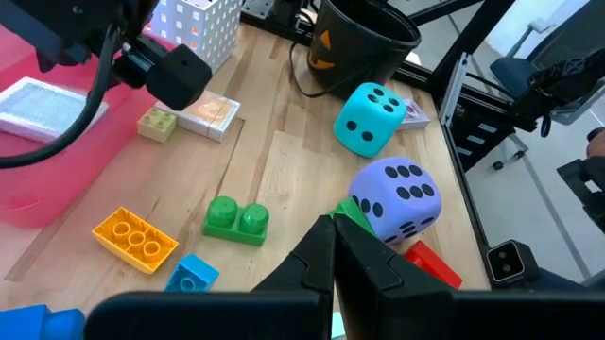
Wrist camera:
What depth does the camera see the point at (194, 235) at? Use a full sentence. The distance between the lens and the point at (194, 235) is 0.307 m.
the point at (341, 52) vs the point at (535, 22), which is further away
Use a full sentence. Out of the point at (341, 52) and the point at (535, 22), the one further from the camera is the point at (535, 22).
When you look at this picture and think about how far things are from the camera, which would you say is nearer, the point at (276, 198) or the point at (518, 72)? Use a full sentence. Between the point at (518, 72) and the point at (276, 198), the nearer to the camera turns out to be the point at (276, 198).
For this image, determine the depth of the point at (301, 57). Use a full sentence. The point at (301, 57) appears at a camera distance of 0.598 m.
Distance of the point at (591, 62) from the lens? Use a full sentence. As far as I can tell, the point at (591, 62) is 0.581 m from the camera.
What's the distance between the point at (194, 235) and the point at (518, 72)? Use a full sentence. A straight line from the point at (194, 235) to the point at (518, 72) would be 2.466 m long.
